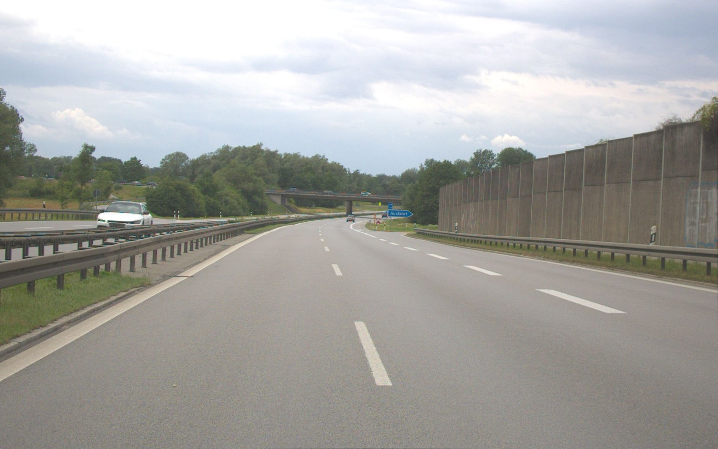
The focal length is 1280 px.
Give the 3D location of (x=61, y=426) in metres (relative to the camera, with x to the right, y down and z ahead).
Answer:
(-2.06, 1.43, 8.94)

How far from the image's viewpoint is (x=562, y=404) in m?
10.3

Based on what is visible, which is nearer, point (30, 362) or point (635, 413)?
point (635, 413)

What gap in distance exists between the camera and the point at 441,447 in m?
8.32

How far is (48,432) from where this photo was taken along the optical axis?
28.6 feet

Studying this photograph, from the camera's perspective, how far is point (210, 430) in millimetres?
8980

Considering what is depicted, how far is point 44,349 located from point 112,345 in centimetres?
78

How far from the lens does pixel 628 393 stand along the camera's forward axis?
10898 mm

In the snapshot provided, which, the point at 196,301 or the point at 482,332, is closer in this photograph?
the point at 482,332

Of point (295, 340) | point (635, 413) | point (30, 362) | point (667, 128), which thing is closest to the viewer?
point (635, 413)

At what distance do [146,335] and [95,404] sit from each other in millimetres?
5265

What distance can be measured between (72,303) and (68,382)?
261 inches

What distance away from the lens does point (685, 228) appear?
39.2 metres

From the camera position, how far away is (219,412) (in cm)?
967

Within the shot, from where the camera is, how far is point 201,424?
30.1 feet

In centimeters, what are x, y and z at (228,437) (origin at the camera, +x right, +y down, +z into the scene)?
(-87, 146, 869)

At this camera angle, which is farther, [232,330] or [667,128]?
[667,128]

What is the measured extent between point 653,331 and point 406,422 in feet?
27.5

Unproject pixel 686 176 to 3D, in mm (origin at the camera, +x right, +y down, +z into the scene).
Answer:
(10123, -1326, 39400)

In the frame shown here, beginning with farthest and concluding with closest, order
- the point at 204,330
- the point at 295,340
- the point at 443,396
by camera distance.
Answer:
1. the point at 204,330
2. the point at 295,340
3. the point at 443,396

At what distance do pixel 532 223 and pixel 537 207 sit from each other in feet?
6.40

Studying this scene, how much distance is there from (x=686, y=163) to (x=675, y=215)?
73.1 inches

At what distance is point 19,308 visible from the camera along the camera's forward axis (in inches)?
620
